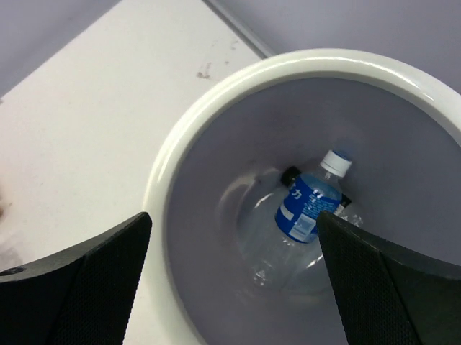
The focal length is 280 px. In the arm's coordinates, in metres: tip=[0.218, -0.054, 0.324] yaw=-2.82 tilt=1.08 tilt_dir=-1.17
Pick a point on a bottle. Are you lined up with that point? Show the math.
Bottle: at (276, 256)
Where the gripper would land if lowered straight down: (264, 226)
Error right in the picture ≈ 0.017 m
Error up in the picture ≈ -0.047 m
Picture right, in the arm's axes = (cos(yaw), sin(yaw)) = (cos(-2.82), sin(-2.82)) = (-0.949, -0.316)
Picture up, in the arm's axes = (-sin(yaw), cos(yaw)) = (0.316, -0.949)
Move = error right × picture right + error up × picture up = 0.017 × (-0.949, -0.316) + (-0.047) × (0.316, -0.949) = (-0.031, 0.039) m
Target = tip + move = (0.218, -0.054) + (-0.031, 0.039) = (0.187, -0.015) m
Length of the move = √((-0.031)² + 0.039²) = 0.050 m
Lined up (within 0.02 m)? 0.050 ≥ 0.02, so no
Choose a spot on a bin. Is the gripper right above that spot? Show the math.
Bin: at (298, 104)
Where the gripper would land if lowered straight down: (264, 226)
Error right in the picture ≈ 0.045 m
Error up in the picture ≈ 0.105 m
Picture right, in the arm's axes = (cos(yaw), sin(yaw)) = (cos(-2.82), sin(-2.82)) = (-0.949, -0.316)
Picture up, in the arm's axes = (-sin(yaw), cos(yaw)) = (0.316, -0.949)
Move = error right × picture right + error up × picture up = 0.045 × (-0.949, -0.316) + 0.105 × (0.316, -0.949) = (-0.010, -0.114) m
Target = tip + move = (0.218, -0.054) + (-0.010, -0.114) = (0.208, -0.168) m
Length of the move = √((-0.010)² + (-0.114)²) = 0.114 m
Lined up (within 0.02 m)? 0.114 ≥ 0.02, so no
